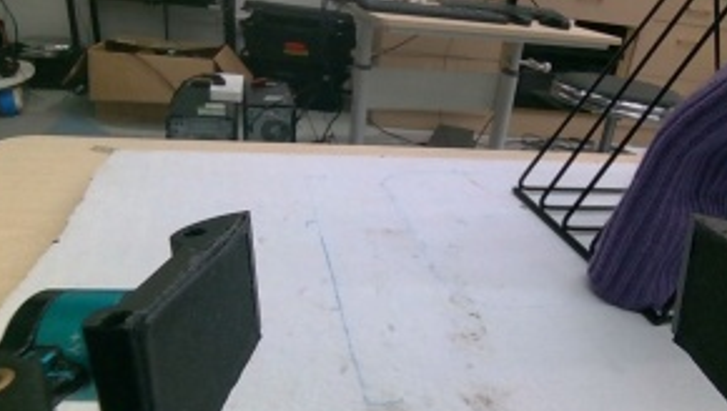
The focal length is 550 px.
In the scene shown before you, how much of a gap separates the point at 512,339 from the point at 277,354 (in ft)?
0.336

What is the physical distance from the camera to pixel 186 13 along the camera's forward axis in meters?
2.979

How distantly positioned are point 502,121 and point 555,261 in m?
1.838

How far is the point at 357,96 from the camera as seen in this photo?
1.886 meters

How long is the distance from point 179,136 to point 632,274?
4.511 ft

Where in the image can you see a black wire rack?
(597,186)

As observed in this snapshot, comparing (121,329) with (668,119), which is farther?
(668,119)

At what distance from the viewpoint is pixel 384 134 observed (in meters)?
2.612

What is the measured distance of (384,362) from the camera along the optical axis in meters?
0.220

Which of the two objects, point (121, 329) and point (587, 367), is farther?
point (587, 367)

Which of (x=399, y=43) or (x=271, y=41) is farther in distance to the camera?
(x=271, y=41)

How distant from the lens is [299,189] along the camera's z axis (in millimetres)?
368

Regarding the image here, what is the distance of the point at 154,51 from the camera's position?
2480 millimetres

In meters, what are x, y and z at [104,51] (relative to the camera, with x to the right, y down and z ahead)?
(-1.052, -0.629, 2.337)

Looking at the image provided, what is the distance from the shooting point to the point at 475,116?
2.679 meters

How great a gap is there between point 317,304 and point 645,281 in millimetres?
159

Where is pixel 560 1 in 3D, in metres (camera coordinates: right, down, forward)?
(0.916, -0.949, 2.464)

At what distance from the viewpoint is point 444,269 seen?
287 millimetres
